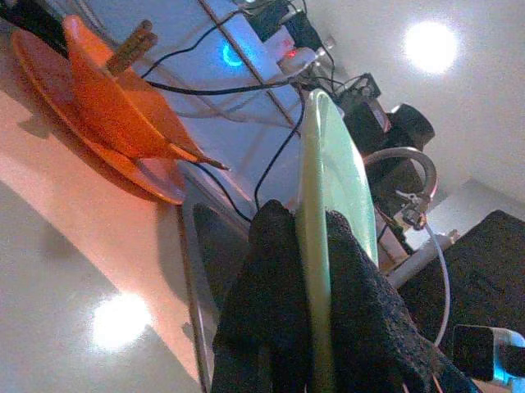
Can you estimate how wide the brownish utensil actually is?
approximately 15 millimeters
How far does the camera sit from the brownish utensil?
approximately 224 millimeters
